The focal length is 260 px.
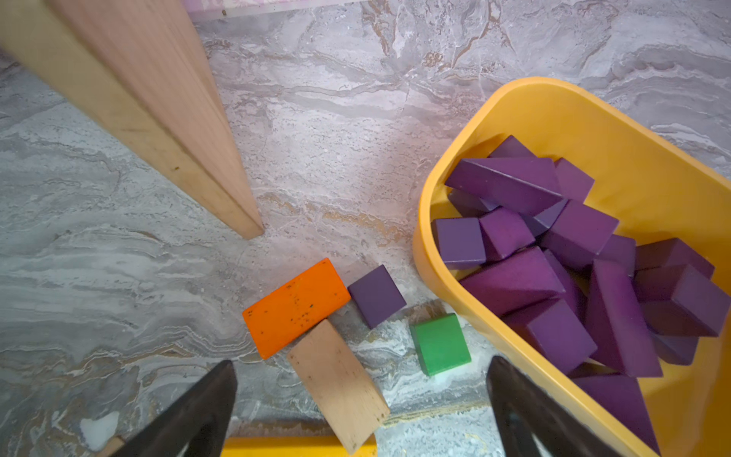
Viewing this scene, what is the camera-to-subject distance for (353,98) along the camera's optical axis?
0.24 metres

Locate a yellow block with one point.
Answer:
[296,446]

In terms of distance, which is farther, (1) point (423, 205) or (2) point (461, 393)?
(2) point (461, 393)

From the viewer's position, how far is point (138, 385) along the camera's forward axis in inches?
6.35

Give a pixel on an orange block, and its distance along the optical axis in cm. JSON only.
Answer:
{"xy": [294, 306], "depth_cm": 15.4}

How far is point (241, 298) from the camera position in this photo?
181 mm

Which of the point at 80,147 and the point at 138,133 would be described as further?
the point at 80,147

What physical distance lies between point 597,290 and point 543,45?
0.25 metres

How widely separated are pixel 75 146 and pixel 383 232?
25.7 centimetres

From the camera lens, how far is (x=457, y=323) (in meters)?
0.17

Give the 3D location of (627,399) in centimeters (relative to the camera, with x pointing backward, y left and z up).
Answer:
(-14.7, -15.2, -9.4)

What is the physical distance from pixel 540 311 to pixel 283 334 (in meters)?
0.15

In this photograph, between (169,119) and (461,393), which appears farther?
(461,393)

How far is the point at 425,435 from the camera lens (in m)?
0.16

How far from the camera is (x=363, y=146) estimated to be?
225 mm

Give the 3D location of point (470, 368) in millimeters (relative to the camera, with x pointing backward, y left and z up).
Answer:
(-177, -74, -93)

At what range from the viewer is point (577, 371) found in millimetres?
155

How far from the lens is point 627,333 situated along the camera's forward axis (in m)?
0.15

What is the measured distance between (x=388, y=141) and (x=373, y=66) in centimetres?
8.3
